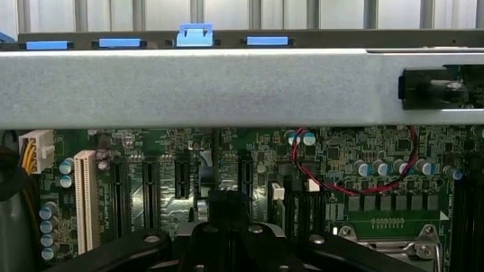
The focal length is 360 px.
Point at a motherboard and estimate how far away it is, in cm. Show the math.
Pixel: (145, 177)
Opposite edges: (41, 201), (452, 201)
Size in the image = 452 - 41 = 411 px
Actual size ≈ 27.2 cm
Depth = focal length * actual size / size in the image = 360 * 27.2 / 411 = 23.8 cm
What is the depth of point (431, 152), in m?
0.231
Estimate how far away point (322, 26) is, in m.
0.244
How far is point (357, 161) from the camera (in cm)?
23.1
